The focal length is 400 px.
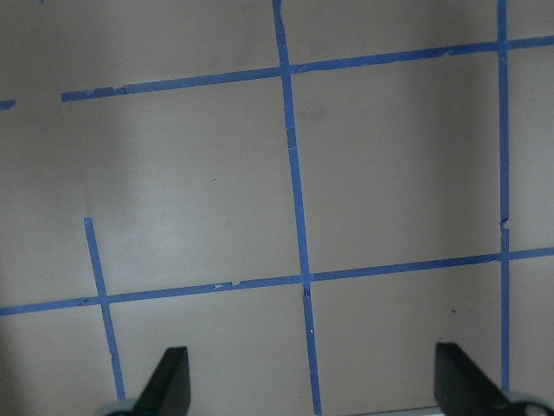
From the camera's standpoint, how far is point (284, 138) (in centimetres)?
45.5

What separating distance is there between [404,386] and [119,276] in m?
0.382

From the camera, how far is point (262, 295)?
1.604 ft

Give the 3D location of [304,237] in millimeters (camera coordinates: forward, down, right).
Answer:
(476, 35, 30)

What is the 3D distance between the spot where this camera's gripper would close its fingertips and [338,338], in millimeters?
361

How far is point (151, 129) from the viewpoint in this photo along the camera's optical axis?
452mm

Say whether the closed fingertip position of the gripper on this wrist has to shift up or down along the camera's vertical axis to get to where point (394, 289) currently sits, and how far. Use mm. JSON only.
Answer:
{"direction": "down", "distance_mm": 41}

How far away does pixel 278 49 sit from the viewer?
0.437m

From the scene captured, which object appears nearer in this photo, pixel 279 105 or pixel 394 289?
pixel 279 105

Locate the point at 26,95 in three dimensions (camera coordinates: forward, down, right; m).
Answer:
(0.445, -0.125, -0.280)

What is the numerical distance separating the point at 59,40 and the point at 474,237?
0.519m

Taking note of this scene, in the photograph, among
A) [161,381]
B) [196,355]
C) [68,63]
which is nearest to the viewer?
[161,381]

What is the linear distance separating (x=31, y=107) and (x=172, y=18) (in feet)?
0.612

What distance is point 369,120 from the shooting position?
451 mm

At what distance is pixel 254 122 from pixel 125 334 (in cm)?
30.3

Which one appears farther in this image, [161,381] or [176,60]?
[176,60]

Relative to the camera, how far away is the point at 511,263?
48.2cm

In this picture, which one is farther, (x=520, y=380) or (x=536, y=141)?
(x=520, y=380)

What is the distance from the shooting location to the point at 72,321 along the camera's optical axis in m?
0.495

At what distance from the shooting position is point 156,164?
1.508 ft

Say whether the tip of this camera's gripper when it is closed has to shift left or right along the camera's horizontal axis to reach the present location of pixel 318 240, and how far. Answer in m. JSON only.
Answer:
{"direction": "right", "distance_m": 0.036}

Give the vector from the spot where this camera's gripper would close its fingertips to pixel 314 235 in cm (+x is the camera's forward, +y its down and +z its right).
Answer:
(31.5, -2.5, 3.1)

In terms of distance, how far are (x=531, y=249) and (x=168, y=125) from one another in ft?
1.472

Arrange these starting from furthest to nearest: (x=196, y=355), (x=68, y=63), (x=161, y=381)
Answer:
(x=196, y=355) → (x=68, y=63) → (x=161, y=381)

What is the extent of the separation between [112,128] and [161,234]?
5.17 inches

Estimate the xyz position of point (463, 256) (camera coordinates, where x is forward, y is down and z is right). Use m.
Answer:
(0.480, 0.057, 0.220)

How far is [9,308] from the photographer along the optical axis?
490 millimetres
